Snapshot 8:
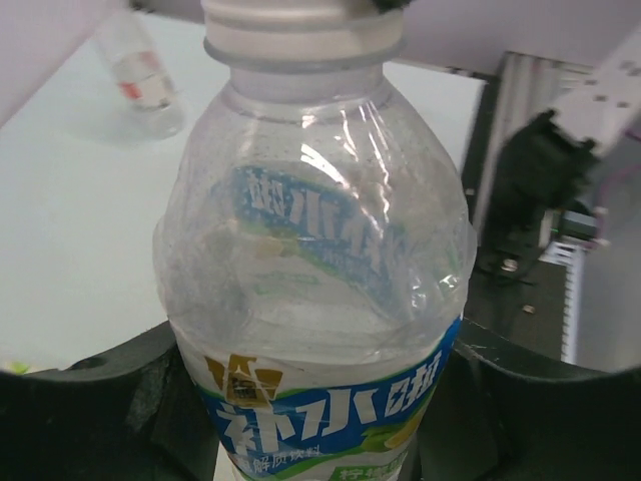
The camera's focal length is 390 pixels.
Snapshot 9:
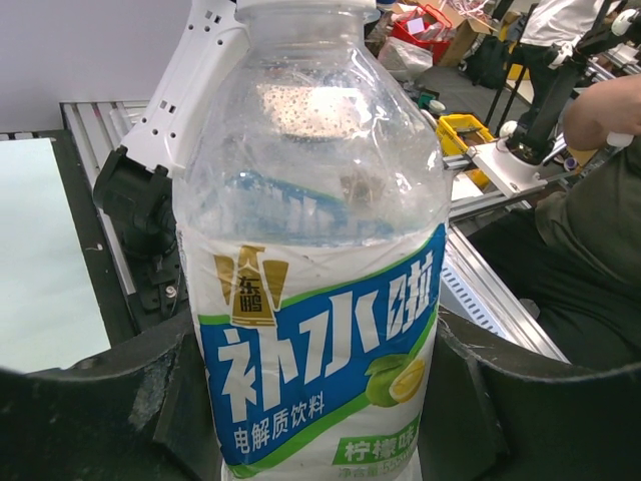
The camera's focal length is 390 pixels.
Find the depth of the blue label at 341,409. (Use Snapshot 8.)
8.7cm.

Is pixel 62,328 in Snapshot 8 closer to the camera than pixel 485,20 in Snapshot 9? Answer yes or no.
Yes.

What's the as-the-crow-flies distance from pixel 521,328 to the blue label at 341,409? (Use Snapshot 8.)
41.7cm.

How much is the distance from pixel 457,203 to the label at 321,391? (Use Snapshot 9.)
76.9cm.

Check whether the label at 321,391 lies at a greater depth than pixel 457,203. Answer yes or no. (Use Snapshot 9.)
No.

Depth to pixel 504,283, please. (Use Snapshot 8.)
45.9cm.

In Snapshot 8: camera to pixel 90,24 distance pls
72.0cm.

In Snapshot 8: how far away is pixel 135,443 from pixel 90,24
88.4cm.

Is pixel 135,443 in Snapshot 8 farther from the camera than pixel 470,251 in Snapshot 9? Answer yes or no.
No.

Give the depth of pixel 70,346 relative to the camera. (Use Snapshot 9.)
42.8cm.

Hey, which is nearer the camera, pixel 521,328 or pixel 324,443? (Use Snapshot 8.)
Pixel 324,443.

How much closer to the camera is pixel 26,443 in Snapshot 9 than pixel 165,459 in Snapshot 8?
3.2cm.

